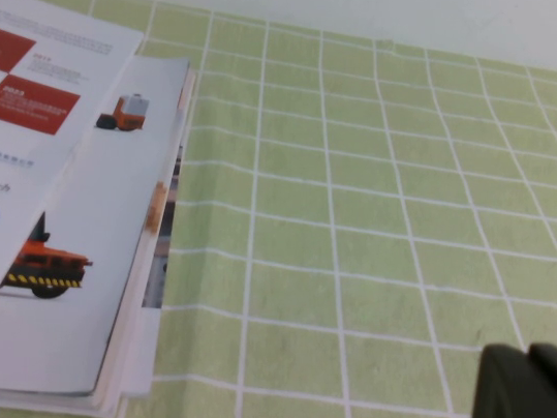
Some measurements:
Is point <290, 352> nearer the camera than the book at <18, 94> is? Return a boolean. true
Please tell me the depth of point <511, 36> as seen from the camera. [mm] Its depth is about 596 millimeters.
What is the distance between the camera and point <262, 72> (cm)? Maybe 50.3 centimeters.
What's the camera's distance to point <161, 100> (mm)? Maybe 423 millimeters.
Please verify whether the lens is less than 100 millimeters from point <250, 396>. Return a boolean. false
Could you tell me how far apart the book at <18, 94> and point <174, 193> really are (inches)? The distance is about 4.5 inches.
